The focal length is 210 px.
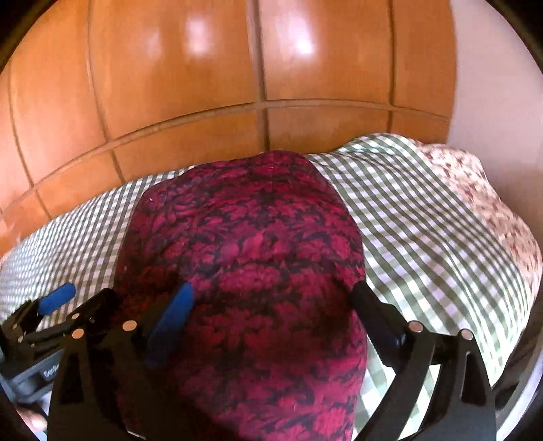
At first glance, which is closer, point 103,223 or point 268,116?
point 103,223

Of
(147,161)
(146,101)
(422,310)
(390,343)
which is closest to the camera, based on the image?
(390,343)

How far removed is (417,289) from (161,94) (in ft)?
1.873

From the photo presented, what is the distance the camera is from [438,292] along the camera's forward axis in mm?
184

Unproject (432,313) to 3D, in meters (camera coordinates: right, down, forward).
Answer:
(0.182, 0.100, 0.167)

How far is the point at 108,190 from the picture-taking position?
441mm

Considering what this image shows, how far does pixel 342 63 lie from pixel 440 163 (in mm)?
396

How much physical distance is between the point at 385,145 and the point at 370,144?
0.132ft

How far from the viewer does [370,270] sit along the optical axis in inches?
9.49

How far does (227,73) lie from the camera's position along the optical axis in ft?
1.180

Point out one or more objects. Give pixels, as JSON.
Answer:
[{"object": "floral fabric", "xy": [482, 196]}, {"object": "garment", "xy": [247, 244]}]

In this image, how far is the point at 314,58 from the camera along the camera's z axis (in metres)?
0.359

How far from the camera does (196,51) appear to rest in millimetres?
297

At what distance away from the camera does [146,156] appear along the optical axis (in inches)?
17.00

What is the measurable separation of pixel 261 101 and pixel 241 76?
0.080 metres

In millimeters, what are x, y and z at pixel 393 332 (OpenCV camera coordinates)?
(50, 45, 67)

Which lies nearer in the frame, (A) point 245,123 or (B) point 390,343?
(B) point 390,343

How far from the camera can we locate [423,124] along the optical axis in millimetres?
523
